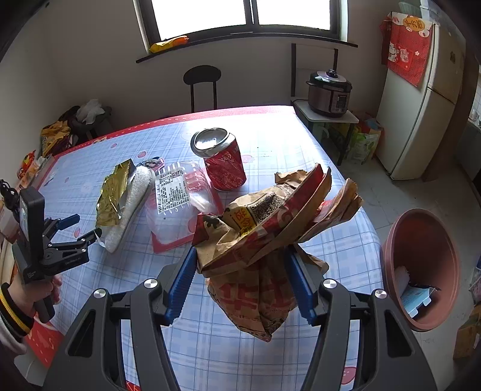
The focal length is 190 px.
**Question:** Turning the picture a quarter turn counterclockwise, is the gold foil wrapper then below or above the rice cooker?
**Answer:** below

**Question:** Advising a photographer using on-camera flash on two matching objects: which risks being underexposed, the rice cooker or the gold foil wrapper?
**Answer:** the rice cooker

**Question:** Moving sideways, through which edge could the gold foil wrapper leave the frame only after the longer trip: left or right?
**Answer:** right

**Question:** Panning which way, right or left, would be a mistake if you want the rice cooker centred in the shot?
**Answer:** left

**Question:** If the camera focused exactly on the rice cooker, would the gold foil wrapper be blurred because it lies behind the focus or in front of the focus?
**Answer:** in front of the focus

